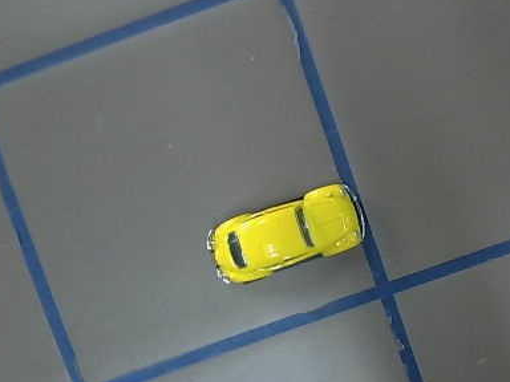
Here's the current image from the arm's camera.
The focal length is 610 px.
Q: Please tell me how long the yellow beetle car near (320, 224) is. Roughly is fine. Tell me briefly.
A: Approximately 10 centimetres.
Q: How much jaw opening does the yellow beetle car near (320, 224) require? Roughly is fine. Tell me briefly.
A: Approximately 4 centimetres.
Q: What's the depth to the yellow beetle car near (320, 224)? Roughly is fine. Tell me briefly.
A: I'd estimate 39 centimetres.
